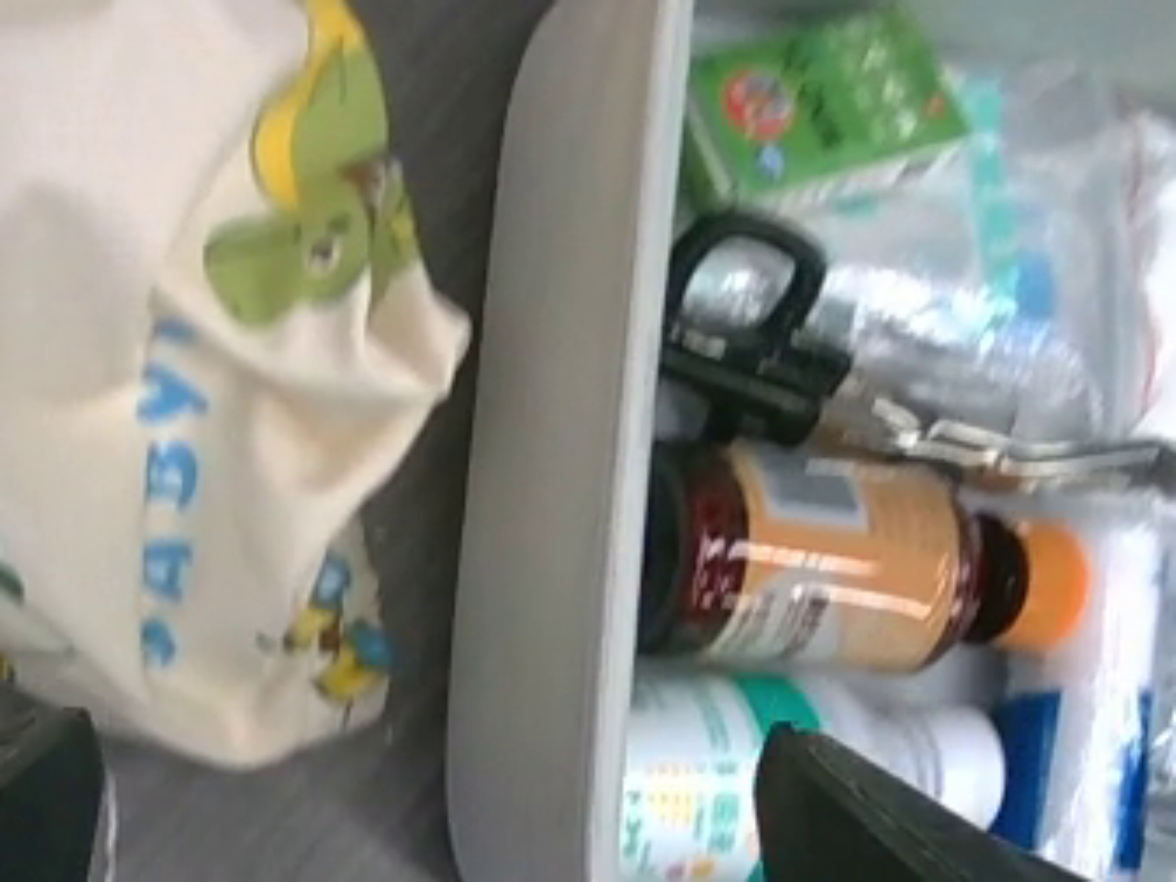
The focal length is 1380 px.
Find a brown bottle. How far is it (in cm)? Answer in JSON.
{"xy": [778, 554], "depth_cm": 26.3}
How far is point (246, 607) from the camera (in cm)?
24.5
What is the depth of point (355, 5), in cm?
29.1
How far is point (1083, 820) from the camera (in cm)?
29.6
